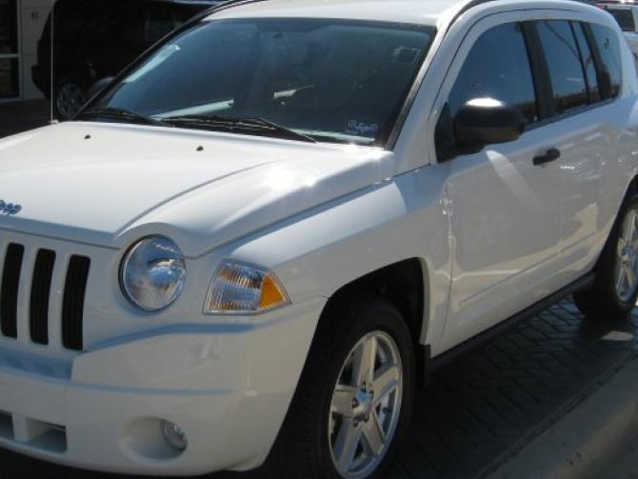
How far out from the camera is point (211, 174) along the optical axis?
3793 millimetres

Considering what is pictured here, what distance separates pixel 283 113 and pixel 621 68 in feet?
9.22

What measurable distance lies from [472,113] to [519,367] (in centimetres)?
194

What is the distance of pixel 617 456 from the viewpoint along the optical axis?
16.1 ft

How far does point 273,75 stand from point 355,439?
1728 mm

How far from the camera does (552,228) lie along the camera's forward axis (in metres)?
5.23

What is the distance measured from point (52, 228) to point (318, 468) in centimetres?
125

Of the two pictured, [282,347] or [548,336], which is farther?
[548,336]

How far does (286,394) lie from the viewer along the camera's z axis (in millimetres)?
3492

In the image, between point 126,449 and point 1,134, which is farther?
point 1,134

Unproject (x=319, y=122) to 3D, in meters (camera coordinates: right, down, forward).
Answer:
(0.00, -0.50, 4.44)

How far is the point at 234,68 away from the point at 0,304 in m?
1.87

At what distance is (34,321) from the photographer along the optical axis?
11.4 ft

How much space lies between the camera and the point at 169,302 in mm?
3361

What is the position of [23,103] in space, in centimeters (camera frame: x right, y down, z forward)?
(-532, -245, 1867)

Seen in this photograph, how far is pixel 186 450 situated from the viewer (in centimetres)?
338

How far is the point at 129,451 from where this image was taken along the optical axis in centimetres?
338

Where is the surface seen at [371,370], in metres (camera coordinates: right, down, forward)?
(0.20, 0.50, 4.00)

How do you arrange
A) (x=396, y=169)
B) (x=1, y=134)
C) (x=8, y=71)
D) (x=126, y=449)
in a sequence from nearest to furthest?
(x=126, y=449) → (x=396, y=169) → (x=1, y=134) → (x=8, y=71)

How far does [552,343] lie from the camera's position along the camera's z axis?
20.4 feet

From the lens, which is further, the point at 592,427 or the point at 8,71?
the point at 8,71

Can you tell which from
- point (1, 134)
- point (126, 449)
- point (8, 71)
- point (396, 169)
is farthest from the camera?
point (8, 71)

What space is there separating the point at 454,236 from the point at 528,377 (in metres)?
1.58
